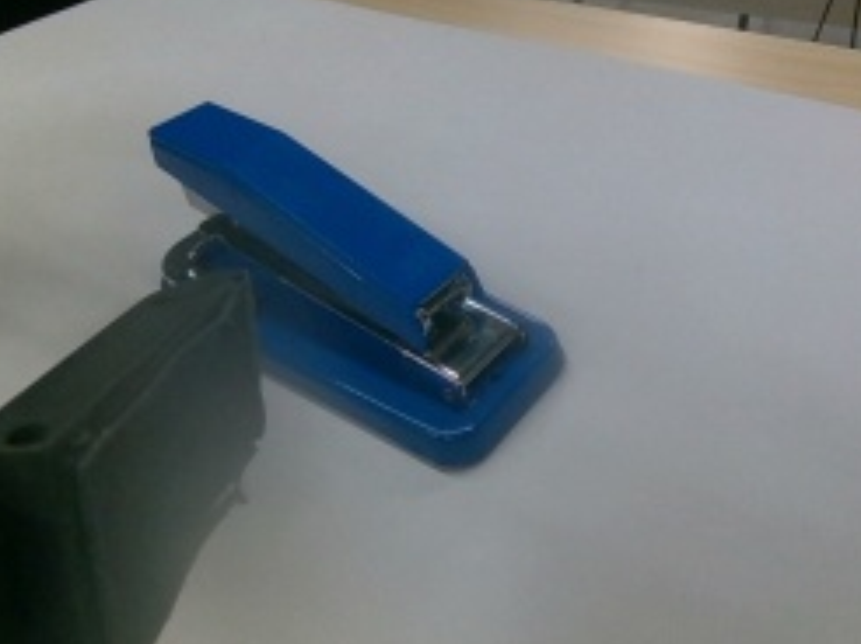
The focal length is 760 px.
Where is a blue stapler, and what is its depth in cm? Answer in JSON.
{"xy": [390, 337], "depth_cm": 19.9}
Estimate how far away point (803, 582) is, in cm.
15.8
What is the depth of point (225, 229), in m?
0.23
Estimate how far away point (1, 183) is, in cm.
32.8
